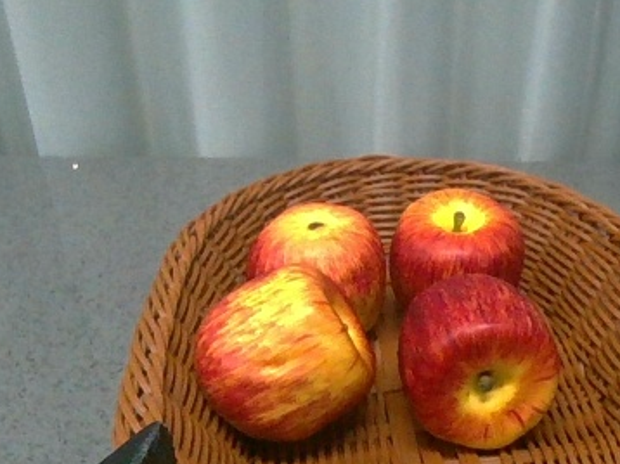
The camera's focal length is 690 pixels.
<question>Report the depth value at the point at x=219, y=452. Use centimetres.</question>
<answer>roughly 26.5 cm</answer>
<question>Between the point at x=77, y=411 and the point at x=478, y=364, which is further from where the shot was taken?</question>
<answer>the point at x=77, y=411</answer>
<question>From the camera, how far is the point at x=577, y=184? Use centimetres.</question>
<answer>roughly 57.6 cm</answer>
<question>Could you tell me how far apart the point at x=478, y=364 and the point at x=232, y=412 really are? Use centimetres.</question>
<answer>roughly 9.6 cm</answer>
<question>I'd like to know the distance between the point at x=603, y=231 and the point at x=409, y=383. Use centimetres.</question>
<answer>roughly 14.9 cm</answer>
